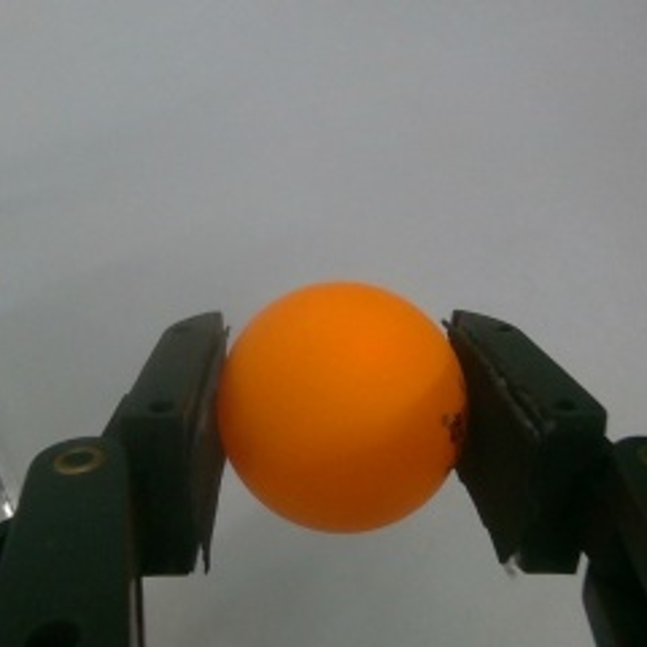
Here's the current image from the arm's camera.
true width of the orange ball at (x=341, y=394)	4 cm
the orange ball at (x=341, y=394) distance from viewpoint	8 cm
